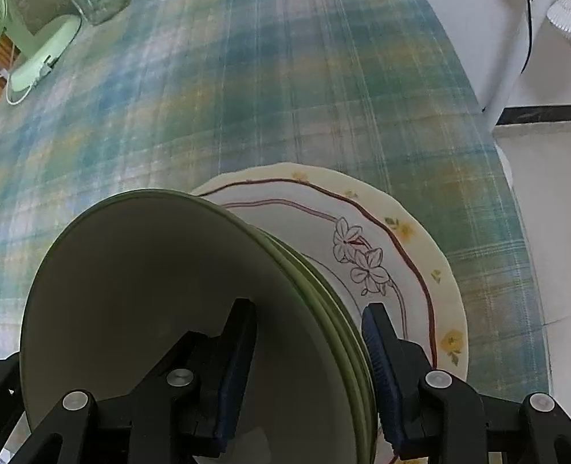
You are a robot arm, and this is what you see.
Depth reading at pixel (106,113) in metres? Round it. Return JSON.
=> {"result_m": 0.33}
Check whether the distance from the camera to pixel (274,208) is below 0.1m. Return JSON.
=> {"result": false}
Is pixel (495,356) nearer to the camera than pixel (10,122), or the other way round? Return JSON.
=> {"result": "pixel (495,356)"}
Pixel (145,44) is further than pixel (393,202) by how much in metres? Round it. Return JSON.
=> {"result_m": 0.18}
Please report the distance between the lens and pixel (489,4). Use metres. Round it. Return JSON.
=> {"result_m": 0.52}
